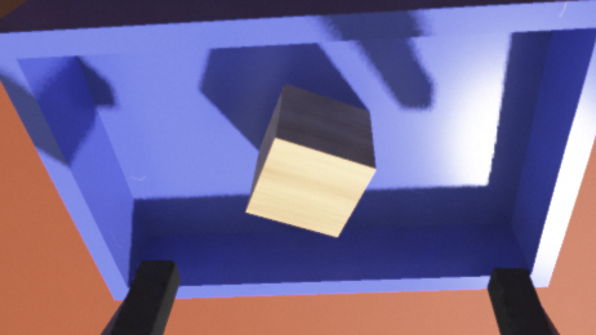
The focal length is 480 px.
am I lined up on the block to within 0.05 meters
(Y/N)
Y

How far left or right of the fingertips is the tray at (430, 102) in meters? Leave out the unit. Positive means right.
0.023

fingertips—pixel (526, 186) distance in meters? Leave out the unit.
0.058

